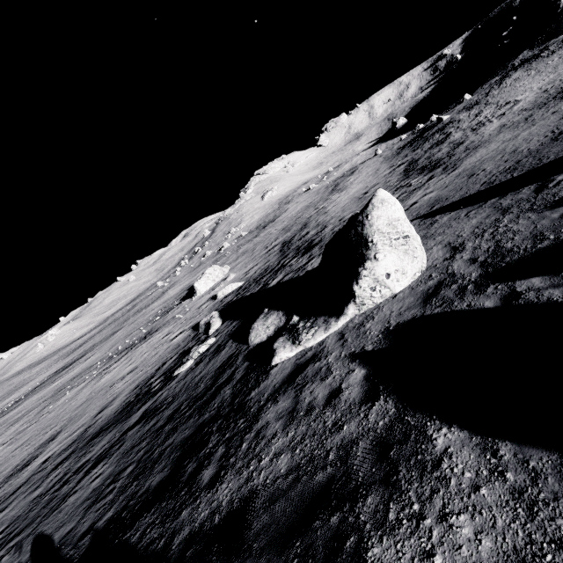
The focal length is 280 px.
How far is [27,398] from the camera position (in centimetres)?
3847

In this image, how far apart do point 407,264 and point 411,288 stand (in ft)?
2.48

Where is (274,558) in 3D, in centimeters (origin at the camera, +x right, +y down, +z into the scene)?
(-10, 384, 391)

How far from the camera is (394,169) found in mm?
36781

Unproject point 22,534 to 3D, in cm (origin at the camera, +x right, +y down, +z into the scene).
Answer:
(-954, 931, 1037)

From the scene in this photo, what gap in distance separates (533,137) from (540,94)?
694 inches

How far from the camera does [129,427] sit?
13289mm

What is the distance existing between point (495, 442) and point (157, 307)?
51.9 metres

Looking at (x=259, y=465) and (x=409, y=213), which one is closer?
(x=259, y=465)

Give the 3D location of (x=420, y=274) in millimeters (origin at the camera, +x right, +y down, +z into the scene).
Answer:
(4303, -232, 8742)

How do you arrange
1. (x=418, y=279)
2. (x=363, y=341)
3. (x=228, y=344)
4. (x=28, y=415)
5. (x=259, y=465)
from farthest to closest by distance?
(x=28, y=415)
(x=228, y=344)
(x=418, y=279)
(x=363, y=341)
(x=259, y=465)

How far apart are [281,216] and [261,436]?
60.8 metres

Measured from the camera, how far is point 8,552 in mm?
9836

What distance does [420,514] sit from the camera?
131 inches

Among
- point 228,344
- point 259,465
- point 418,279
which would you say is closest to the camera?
point 259,465

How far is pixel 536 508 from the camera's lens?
2.87 meters

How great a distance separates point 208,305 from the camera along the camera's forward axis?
28875mm

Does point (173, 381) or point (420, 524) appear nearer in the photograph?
point (420, 524)

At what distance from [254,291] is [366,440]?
1796cm

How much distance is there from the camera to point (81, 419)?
64.1 ft

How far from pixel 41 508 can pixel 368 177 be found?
157ft

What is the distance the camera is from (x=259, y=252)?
135 ft

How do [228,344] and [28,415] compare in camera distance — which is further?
[28,415]
